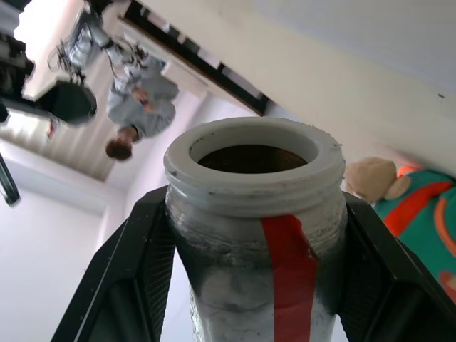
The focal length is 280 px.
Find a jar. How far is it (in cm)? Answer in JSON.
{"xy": [257, 215], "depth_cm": 5.9}
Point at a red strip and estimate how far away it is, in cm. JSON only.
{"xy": [295, 263], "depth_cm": 6.1}
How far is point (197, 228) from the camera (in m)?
0.064
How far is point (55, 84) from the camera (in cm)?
24.9
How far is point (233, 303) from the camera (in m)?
0.068
